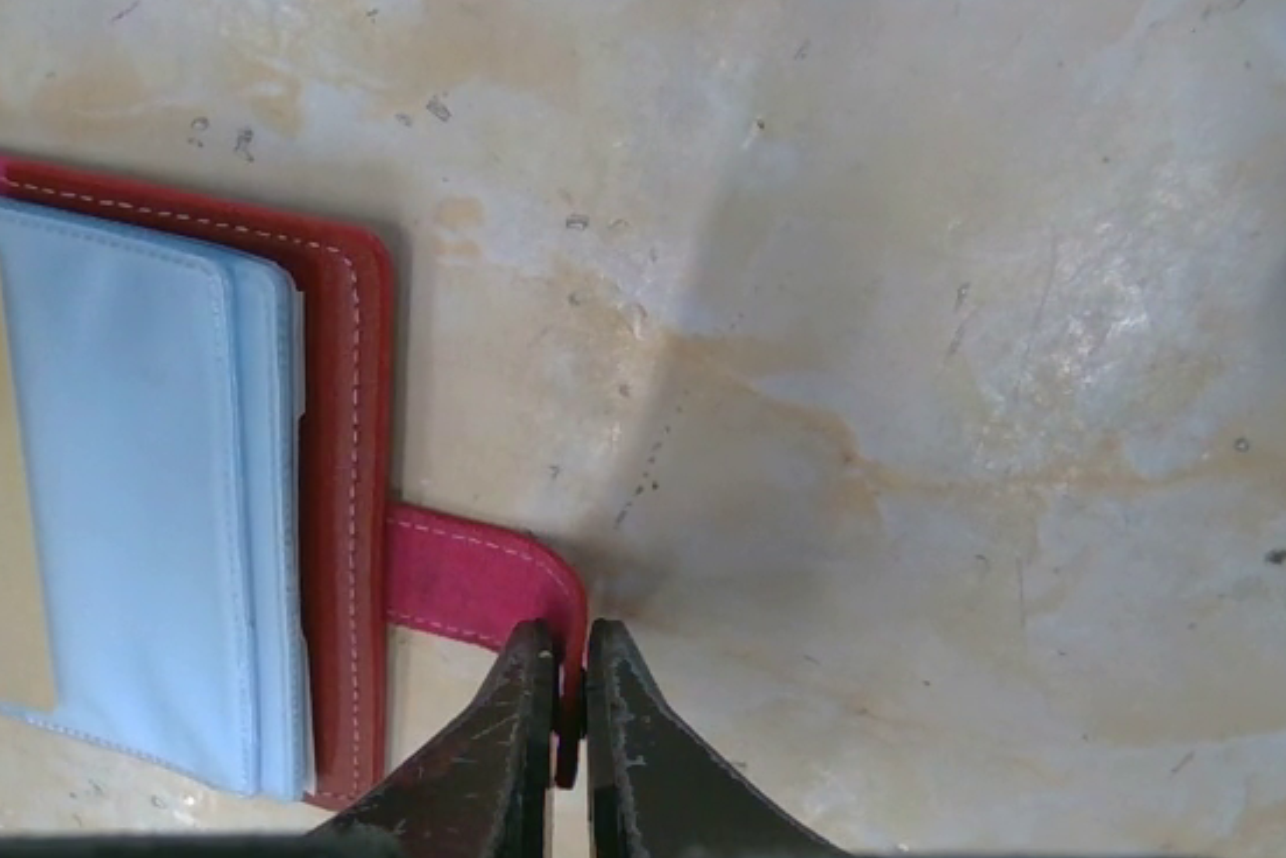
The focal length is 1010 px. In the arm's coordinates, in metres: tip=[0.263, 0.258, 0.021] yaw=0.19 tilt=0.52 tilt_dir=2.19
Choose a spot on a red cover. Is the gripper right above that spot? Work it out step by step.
Red cover: pixel (420, 567)
Going straight down, the gripper lands at: (587, 616)
Gap right in the image ~ -0.025 m
Gap up in the image ~ 0.007 m
Image right, in the arm's axes = (cos(yaw), sin(yaw)) = (cos(0.19), sin(0.19)) = (0.982, 0.189)
Image up, in the arm's axes = (-sin(yaw), cos(yaw)) = (-0.189, 0.982)
Move = gap right * image right + gap up * image up = -0.025 * (0.982, 0.189) + 0.007 * (-0.189, 0.982) = (-0.026, 0.002) m
New position = tip + move = (0.263, 0.258) + (-0.026, 0.002) = (0.237, 0.260) m
Distance to move = sqrt((-0.026)**2 + 0.002**2) = 0.026 m
Lined up (within 0.02 m)? 0.026 >= 0.02, so no
